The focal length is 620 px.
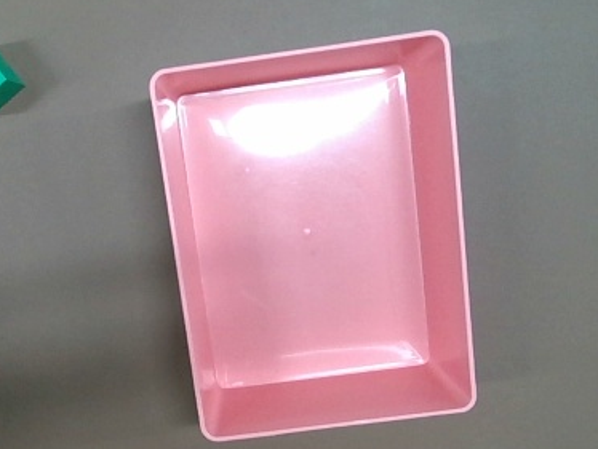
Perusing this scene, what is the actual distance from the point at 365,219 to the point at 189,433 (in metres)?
0.29

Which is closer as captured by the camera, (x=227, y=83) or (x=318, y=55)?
(x=318, y=55)

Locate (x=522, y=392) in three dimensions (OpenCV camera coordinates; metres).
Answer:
(0.227, 0.173, 0.655)

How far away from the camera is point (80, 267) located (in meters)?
0.60

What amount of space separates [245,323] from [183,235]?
131mm

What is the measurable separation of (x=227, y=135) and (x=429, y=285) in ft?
0.80

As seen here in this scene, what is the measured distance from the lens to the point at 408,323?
637mm

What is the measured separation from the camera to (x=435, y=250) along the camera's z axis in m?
0.59

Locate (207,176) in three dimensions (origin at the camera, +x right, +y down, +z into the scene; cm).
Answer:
(-9.0, -4.6, 60.3)

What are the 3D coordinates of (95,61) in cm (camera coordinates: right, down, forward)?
(-19.5, -15.6, 58.3)

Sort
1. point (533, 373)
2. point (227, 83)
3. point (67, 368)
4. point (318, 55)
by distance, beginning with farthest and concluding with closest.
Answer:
1. point (533, 373)
2. point (67, 368)
3. point (227, 83)
4. point (318, 55)

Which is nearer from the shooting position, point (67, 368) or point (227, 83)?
point (227, 83)

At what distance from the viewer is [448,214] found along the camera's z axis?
1.810ft

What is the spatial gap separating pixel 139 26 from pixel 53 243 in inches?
8.96

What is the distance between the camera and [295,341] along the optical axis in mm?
629

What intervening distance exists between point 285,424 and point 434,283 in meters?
0.20

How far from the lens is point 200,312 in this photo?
59.8 centimetres

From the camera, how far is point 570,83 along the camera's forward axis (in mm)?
626

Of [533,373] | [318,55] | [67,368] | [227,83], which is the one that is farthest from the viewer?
[533,373]

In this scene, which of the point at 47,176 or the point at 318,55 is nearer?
the point at 318,55

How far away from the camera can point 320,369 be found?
63.4 centimetres

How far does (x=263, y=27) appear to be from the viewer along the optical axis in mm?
594

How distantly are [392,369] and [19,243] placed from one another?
15.66 inches
